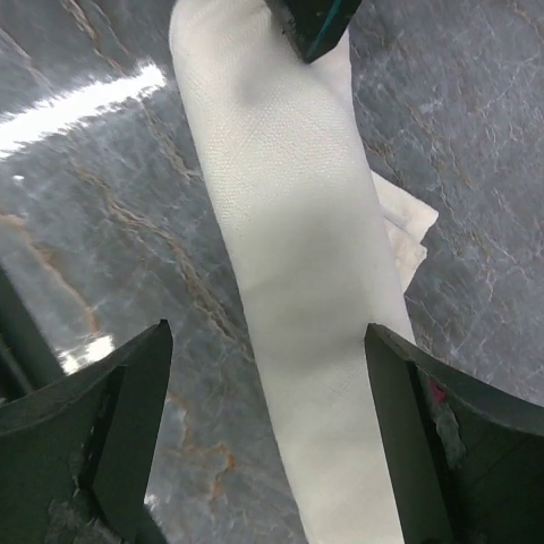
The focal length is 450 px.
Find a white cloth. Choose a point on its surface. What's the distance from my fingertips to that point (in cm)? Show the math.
Where the fingertips would meet: at (267, 335), depth ≈ 14.9 cm
White cloth: at (271, 119), depth ≈ 15.2 cm
Forward = object depth − fingertip depth = 15.2 − 14.9 = 0.3 cm
Right of the fingertips ≈ 0.1 cm
Down from the fingertips ≈ -7.4 cm
Total distance = √(forward² + right² + down²) = √(0.3² + 0.1² + (-7.4)²) = 7.4 cm
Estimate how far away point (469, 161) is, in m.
0.190
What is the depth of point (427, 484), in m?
0.093
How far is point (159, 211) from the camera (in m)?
0.168
